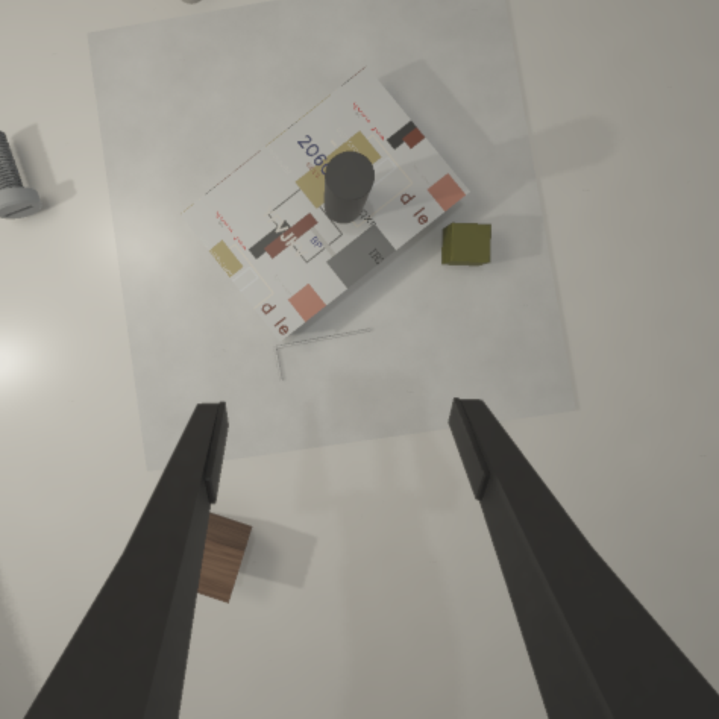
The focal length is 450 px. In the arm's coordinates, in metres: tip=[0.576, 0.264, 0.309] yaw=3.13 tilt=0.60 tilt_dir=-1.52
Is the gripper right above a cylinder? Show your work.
Cylinder: pixel (348, 185)
Spot straight below the gripper: (326, 343)
Gap right in the image ≈ 0.014 m
Gap up in the image ≈ 0.107 m
Image right, in the arm's axes = (cos(yaw), sin(yaw)) = (cos(3.13), sin(3.13)) = (-1.000, 0.012)
Image up, in the arm's axes = (-sin(yaw), cos(yaw)) = (-0.012, -1.000)
Move = gap right · image right + gap up · image up = 0.014 · (-1.000, 0.012) + 0.107 · (-0.012, -1.000) = (-0.015, -0.107) m
Goal = tip + move = (0.576, 0.264) + (-0.015, -0.107) = (0.561, 0.157) m
Length of the move = √((-0.015)² + (-0.107)²) = 0.108 m
Lined up (within 0.02 m)? 0.108 ≥ 0.02, so no
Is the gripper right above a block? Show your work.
Block: pixel (466, 244)
Spot straight below the gripper: (326, 343)
Gap right in the image ≈ 0.113 m
Gap up in the image ≈ 0.080 m
Image right, in the arm's axes = (cos(yaw), sin(yaw)) = (cos(3.13), sin(3.13)) = (-1.000, 0.012)
Image up, in the arm's axes = (-sin(yaw), cos(yaw)) = (-0.012, -1.000)
Move = gap right · image right + gap up · image up = 0.113 · (-1.000, 0.012) + 0.080 · (-0.012, -1.000) = (-0.114, -0.079) m
Goal = tip + move = (0.576, 0.264) + (-0.114, -0.079) = (0.462, 0.185) m
Length of the move = √((-0.114)² + (-0.079)²) = 0.139 m
Lined up (within 0.02 m)? 0.139 ≥ 0.02, so no
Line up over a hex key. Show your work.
Hex key: pixel (311, 340)
Spot straight below the gripper: (326, 343)
Gap right in the image ≈ -0.013 m
Gap up in the image ≈ 0.003 m
Image right, in the arm's axes = (cos(yaw), sin(yaw)) = (cos(3.13), sin(3.13)) = (-1.000, 0.012)
Image up, in the arm's axes = (-sin(yaw), cos(yaw)) = (-0.012, -1.000)
Move = gap right · image right + gap up · image up = -0.013 · (-1.000, 0.012) + 0.003 · (-0.012, -1.000) = (0.013, -0.003) m
Goal = tip + move = (0.576, 0.264) + (0.013, -0.003) = (0.589, 0.261) m
Length of the move = √(0.013² + (-0.003)²) = 0.013 m
Already lined up (within 0.02 m)? 0.013 < 0.02, so yes
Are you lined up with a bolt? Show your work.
Bolt: pixel (8, 179)
Spot straight below the gripper: (326, 343)
Gap right in the image ≈ -0.271 m
Gap up in the image ≈ 0.144 m
Image right, in the arm's axes = (cos(yaw), sin(yaw)) = (cos(3.13), sin(3.13)) = (-1.000, 0.012)
Image up, in the arm's axes = (-sin(yaw), cos(yaw)) = (-0.012, -1.000)
Move = gap right · image right + gap up · image up = -0.271 · (-1.000, 0.012) + 0.144 · (-0.012, -1.000) = (0.269, -0.147) m
Goal = tip + move = (0.576, 0.264) + (0.269, -0.147) = (0.845, 0.117) m
Length of the move = √(0.269² + (-0.147)²) = 0.307 m
Lined up (within 0.02 m)? 0.307 ≥ 0.02, so no
